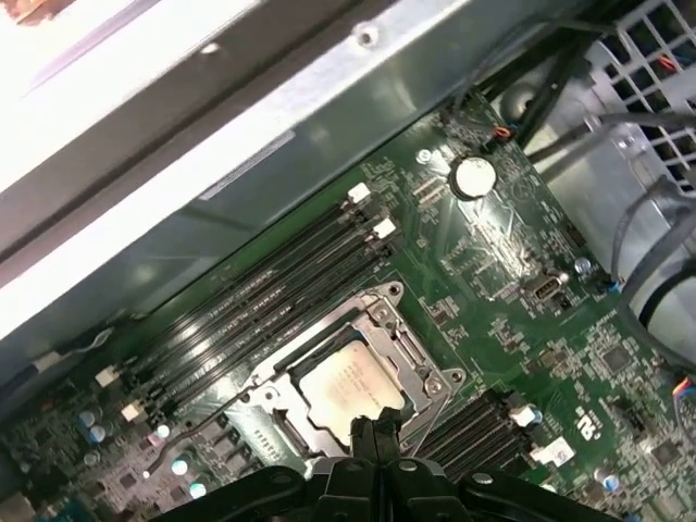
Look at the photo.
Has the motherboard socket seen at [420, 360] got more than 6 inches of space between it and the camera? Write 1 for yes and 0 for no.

1

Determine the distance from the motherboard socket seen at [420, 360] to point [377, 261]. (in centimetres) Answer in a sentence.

The vector from the motherboard socket seen at [420, 360] to point [377, 261] has a length of 5.5 centimetres.

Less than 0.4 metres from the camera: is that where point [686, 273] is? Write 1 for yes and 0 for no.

1

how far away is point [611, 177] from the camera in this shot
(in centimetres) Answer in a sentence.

The distance from the camera to point [611, 177] is 24.1 centimetres.

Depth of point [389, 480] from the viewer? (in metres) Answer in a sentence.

Looking through the camera, point [389, 480] is about 0.110 metres away.

